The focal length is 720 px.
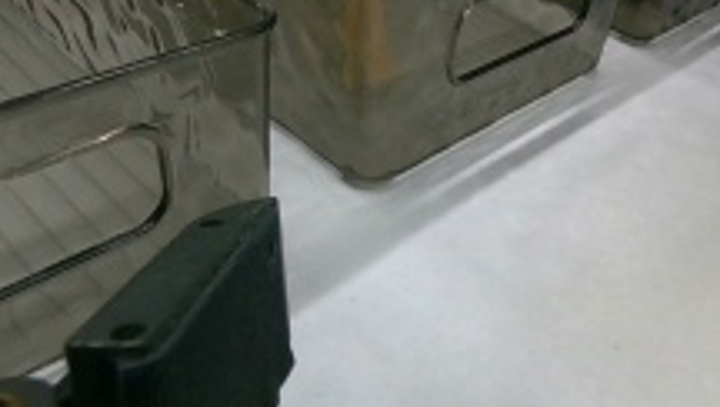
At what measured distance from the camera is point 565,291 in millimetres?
219

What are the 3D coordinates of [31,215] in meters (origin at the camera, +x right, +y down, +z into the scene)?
(-0.095, 0.003, 0.229)

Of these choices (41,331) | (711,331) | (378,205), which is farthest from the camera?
(378,205)

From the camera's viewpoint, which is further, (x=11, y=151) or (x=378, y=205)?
(x=378, y=205)

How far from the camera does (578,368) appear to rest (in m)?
0.20

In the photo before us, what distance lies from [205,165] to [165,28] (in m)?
0.06

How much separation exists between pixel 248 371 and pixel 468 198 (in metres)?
0.17

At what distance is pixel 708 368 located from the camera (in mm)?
199

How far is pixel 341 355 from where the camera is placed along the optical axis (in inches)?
7.80

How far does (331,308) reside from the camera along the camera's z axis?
0.21 m

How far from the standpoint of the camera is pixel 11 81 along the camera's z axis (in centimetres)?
28.0

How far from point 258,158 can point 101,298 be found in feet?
0.17

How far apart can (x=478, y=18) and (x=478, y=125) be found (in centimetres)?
9.5

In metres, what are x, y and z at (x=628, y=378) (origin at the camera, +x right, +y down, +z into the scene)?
(0.076, 0.050, 0.195)

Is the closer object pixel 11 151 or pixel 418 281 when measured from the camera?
pixel 11 151

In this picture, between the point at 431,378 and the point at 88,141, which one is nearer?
the point at 88,141

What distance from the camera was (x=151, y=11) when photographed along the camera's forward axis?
0.23 meters

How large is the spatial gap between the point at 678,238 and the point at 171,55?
176 mm

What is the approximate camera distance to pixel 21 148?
0.494 ft

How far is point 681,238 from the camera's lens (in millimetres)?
240

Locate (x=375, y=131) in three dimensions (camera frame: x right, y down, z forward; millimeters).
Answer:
(6, -23, 235)

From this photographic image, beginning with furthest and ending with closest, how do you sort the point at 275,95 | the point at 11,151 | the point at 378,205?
the point at 275,95, the point at 378,205, the point at 11,151

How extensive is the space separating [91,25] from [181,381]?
22.2 centimetres
